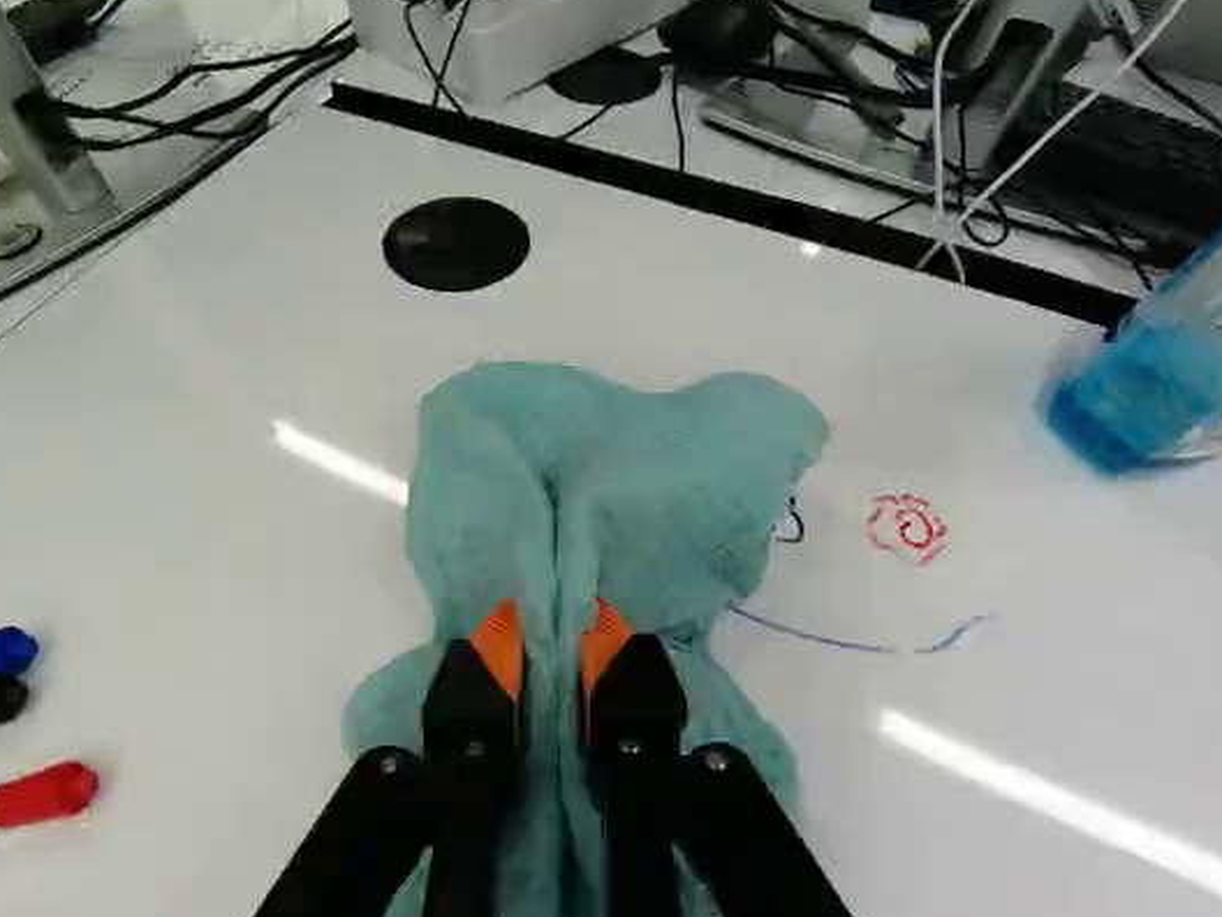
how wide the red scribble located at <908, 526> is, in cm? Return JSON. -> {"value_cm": 3.6}
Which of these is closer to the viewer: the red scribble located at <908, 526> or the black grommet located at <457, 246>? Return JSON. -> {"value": "red scribble"}
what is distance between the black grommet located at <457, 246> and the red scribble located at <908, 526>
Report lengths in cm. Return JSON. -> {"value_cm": 29.0}
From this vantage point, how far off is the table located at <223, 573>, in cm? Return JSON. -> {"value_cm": 23.5}
